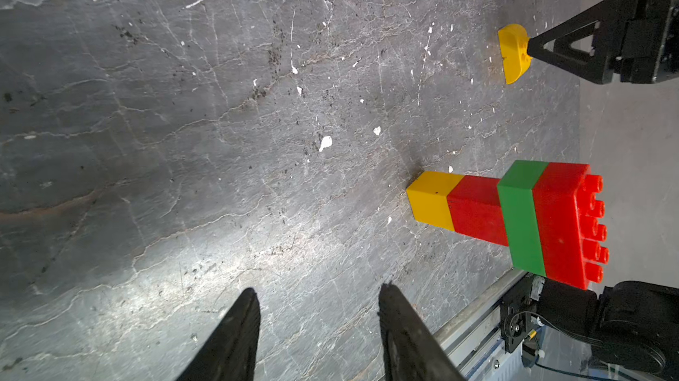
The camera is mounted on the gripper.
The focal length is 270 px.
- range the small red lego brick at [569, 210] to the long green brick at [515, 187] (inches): 1.1
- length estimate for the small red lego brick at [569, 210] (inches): 2.7
